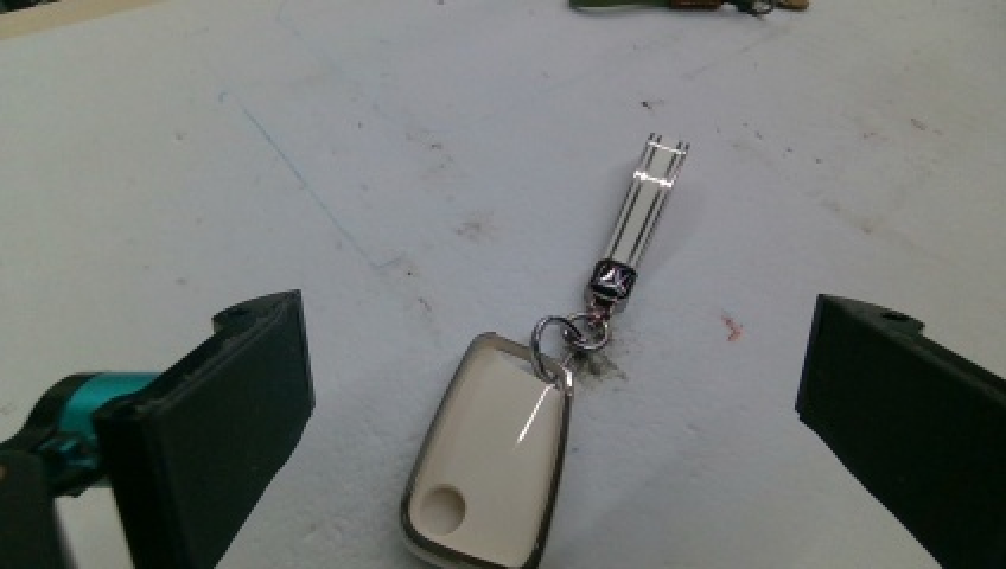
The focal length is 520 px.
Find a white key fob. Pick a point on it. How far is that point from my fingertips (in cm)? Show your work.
Where the fingertips would meet: pixel (550, 313), depth ≈ 11.2 cm
White key fob: pixel (482, 484), depth ≈ 14.1 cm
Ahead = object depth − fingertip depth = 14.1 − 11.2 = 2.9 cm
Right of the fingertips ≈ -1.6 cm
Down from the fingertips ≈ 4.9 cm
Total distance = √(ahead² + right² + down²) = √(2.9² + (-1.6)² + 4.9²) = 5.9 cm
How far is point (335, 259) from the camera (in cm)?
20.0
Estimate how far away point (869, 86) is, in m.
0.292
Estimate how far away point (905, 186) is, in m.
0.242
